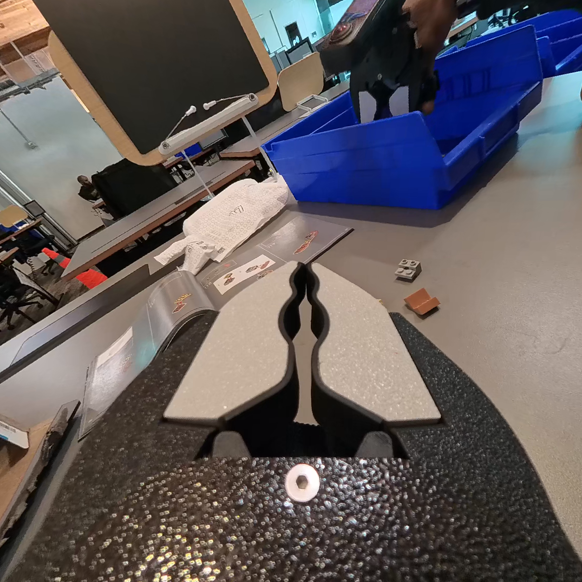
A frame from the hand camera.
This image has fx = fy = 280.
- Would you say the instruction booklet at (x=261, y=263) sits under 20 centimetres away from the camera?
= No.
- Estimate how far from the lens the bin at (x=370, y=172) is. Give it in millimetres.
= 317
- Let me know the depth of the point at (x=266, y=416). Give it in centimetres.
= 6.9
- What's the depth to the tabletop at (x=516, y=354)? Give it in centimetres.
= 15.5
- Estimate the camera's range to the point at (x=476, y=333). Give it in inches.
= 6.9
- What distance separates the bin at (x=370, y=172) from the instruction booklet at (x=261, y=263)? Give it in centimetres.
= 17.1
